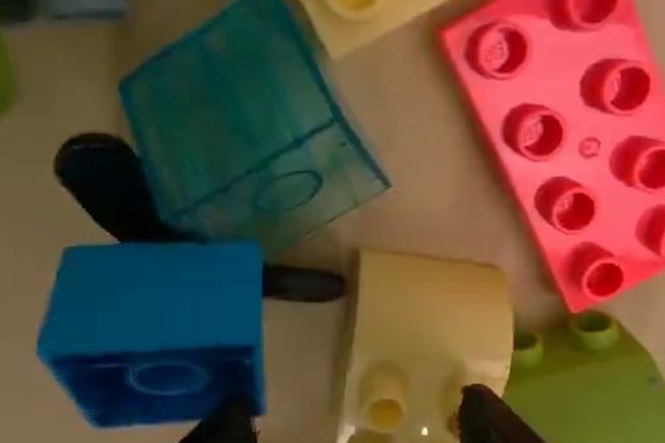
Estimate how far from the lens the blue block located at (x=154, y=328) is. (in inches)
3.1 inches
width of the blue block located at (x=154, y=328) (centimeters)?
3.5 centimeters
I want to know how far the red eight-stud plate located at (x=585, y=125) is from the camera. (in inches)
3.6 inches
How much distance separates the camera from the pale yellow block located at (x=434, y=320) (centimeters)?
9.6 centimeters
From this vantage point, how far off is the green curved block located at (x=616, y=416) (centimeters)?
9.9 centimeters
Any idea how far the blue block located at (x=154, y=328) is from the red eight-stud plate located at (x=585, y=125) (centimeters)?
8.2 centimeters
